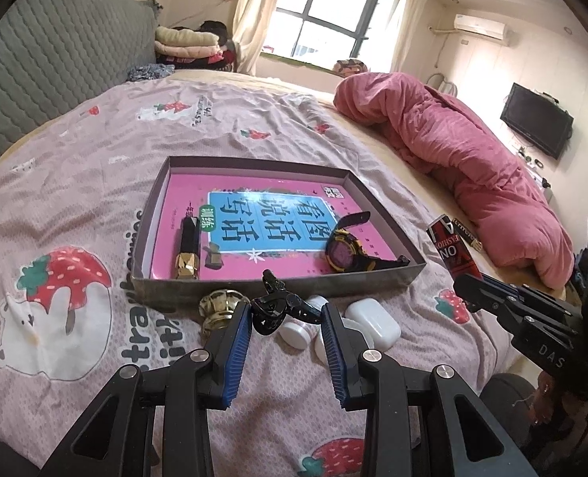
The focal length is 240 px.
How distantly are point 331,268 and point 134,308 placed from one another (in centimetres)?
19.9

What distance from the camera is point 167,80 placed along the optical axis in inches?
31.36

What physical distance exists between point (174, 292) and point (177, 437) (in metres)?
0.145

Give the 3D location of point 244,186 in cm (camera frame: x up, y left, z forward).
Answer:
(7.6, 7.1, 34.7)

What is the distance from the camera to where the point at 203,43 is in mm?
1280

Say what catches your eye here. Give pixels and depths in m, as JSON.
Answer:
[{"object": "black-and-gold lipstick", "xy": [188, 247], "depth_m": 0.204}, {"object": "white pill bottle", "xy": [298, 330], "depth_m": 0.185}, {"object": "pink quilt", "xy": [471, 161], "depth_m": 0.492}, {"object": "shallow grey box", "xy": [240, 287], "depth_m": 0.185}, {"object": "brass knob", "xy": [216, 310], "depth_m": 0.168}, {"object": "yellow-black watch", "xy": [346, 251], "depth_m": 0.243}]

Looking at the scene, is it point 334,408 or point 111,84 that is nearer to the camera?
point 334,408

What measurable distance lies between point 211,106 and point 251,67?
6.651 feet

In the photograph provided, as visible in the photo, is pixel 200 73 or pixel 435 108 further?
pixel 200 73

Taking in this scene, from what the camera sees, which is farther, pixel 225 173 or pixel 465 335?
pixel 225 173

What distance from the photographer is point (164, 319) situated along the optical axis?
0.167 m

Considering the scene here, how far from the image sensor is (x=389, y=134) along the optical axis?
90.5 centimetres

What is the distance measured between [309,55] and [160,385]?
390.6cm

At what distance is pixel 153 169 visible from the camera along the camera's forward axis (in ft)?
1.064

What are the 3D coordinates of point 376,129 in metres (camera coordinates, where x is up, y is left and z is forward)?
(0.497, -0.376, 0.988)

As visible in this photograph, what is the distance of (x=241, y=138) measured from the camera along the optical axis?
18.85 inches

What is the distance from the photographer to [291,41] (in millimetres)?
2628

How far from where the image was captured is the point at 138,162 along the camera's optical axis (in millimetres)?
325
